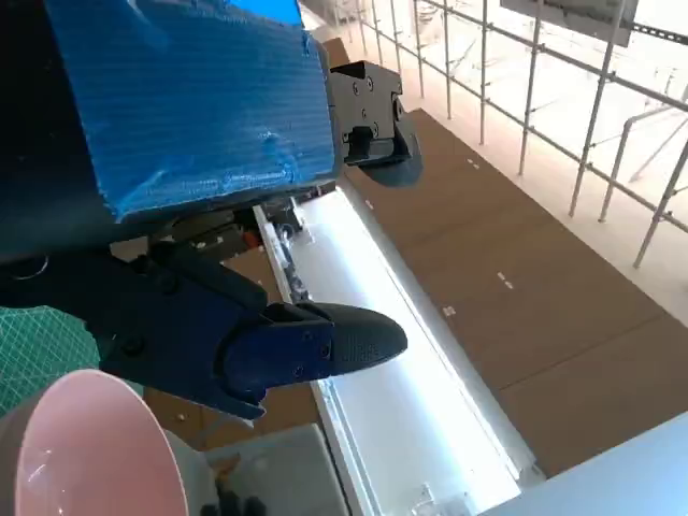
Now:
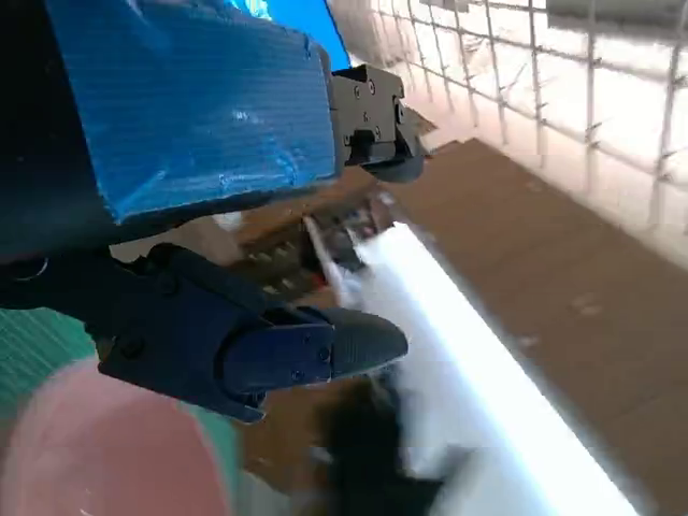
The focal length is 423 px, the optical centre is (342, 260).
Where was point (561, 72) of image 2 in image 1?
[508, 53]
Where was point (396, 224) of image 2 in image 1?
[337, 188]
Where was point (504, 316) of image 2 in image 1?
[433, 286]
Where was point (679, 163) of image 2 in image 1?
[603, 153]
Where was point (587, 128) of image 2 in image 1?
[526, 111]
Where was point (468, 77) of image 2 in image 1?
[419, 46]
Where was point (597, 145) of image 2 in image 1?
[533, 129]
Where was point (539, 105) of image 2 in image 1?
[484, 84]
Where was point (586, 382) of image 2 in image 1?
[500, 351]
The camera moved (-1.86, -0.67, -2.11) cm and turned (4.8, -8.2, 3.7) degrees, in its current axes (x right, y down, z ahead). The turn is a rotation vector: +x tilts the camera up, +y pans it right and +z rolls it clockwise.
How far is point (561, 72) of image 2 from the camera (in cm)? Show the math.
In image 1: (508, 53)
Lens distortion: small
Corrected for the turn = (508, 53) rotated by (-4.8, 8.2, -3.7) degrees = (561, 71)
Disparity in y = 71 − 72 = -1 px, too small to triangulate
Estimated depth ≈ 303.6 cm
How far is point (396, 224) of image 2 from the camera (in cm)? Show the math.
In image 1: (337, 188)
Lens distortion: small
Corrected for the turn = (337, 188) rotated by (-4.8, 8.2, -3.7) degrees = (394, 222)
Disparity in x = 394 − 396 = -2 px, too small to triangulate
Estimated depth ≈ 304.8 cm
